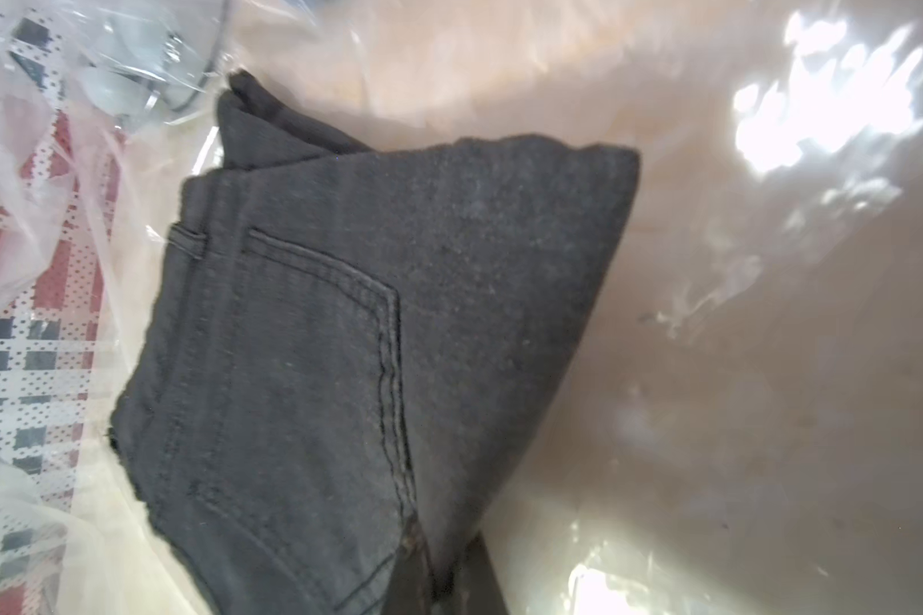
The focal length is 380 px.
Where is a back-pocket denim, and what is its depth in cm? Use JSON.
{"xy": [299, 473], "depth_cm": 15.1}
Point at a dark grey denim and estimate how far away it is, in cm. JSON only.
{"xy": [378, 290], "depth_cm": 12.7}
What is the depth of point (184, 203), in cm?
21.3
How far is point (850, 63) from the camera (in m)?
0.087
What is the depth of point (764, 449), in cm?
9.2
